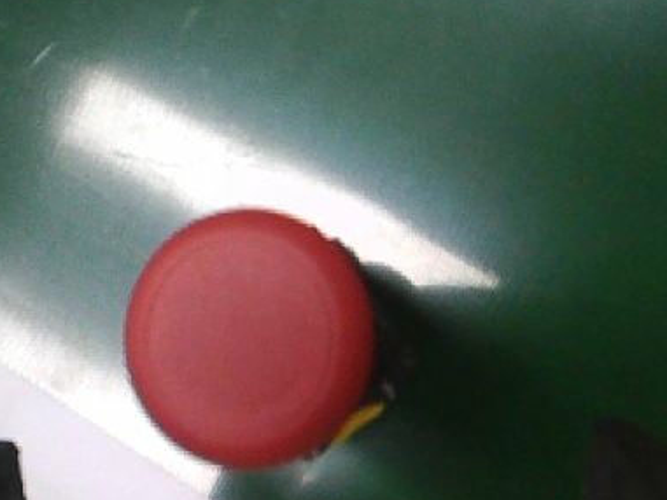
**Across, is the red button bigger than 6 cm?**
No.

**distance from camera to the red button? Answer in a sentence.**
Seen from the camera, the red button lies at a depth of 10.7 cm.

